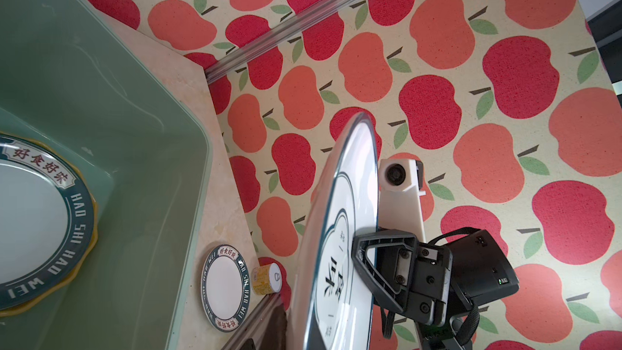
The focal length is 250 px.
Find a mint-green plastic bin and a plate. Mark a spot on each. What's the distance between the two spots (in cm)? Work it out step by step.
Mint-green plastic bin: at (43, 77), depth ~ 29.6 cm
Plate: at (19, 201), depth ~ 29.3 cm
Gap across the image ~ 14.2 cm
Depth gap = 29.6 - 29.3 = 0.3 cm
Total distance = sqrt(gap across the image**2 + depth gap**2) = sqrt(14.2**2 + 0.3**2) = 14.2 cm
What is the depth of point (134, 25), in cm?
58.6
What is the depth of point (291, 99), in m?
0.787
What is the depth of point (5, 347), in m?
0.263
